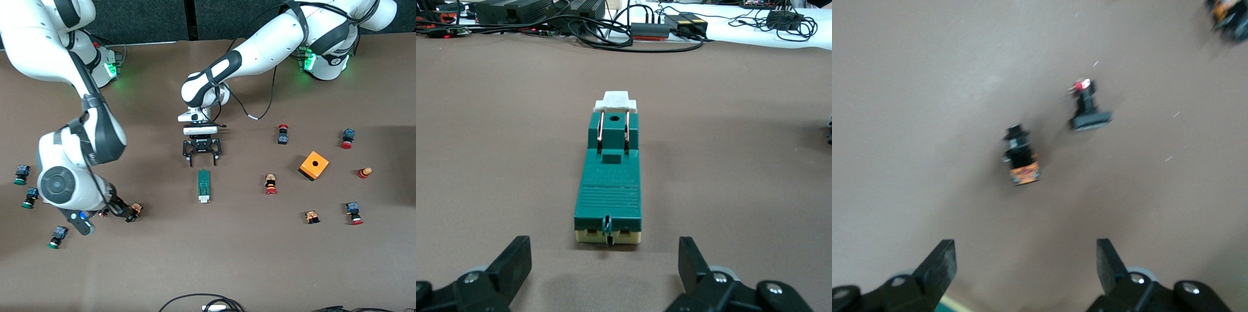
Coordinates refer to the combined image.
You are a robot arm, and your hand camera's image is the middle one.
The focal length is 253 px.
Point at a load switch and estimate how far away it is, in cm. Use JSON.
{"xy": [609, 175], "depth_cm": 18.6}
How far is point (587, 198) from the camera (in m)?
0.169
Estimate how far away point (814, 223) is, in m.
0.191
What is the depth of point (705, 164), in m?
0.244
